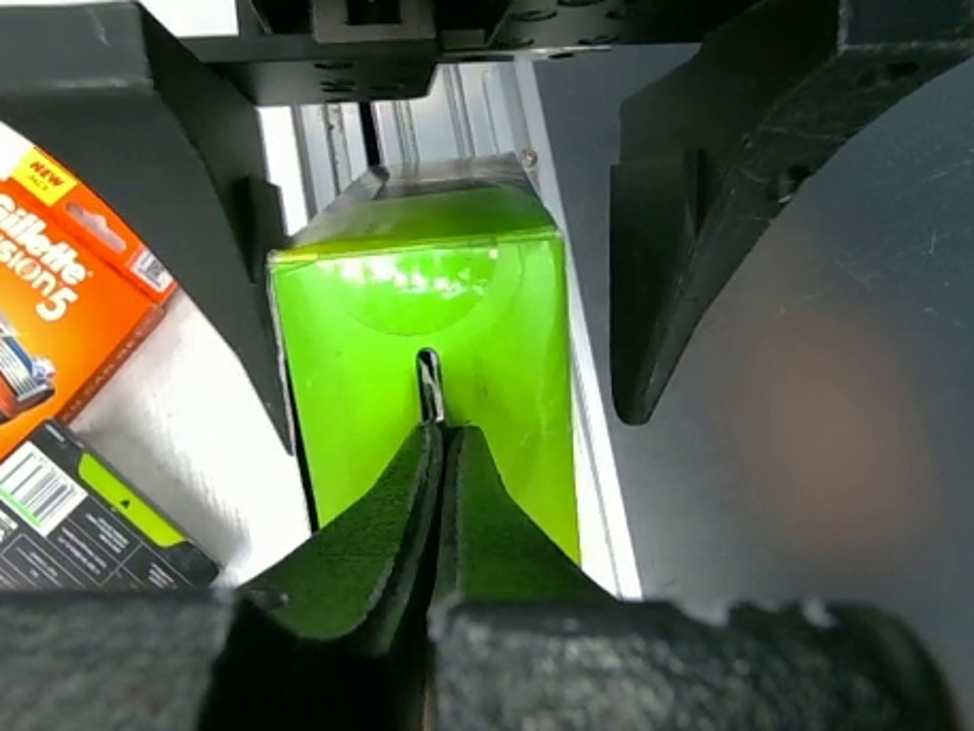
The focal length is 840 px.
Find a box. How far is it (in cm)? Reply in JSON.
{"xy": [437, 258], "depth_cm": 14.7}
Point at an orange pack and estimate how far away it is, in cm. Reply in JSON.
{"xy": [7, 322], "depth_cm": 37.5}
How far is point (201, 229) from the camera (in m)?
0.135
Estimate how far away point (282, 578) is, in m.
0.082
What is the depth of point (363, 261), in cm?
14.6
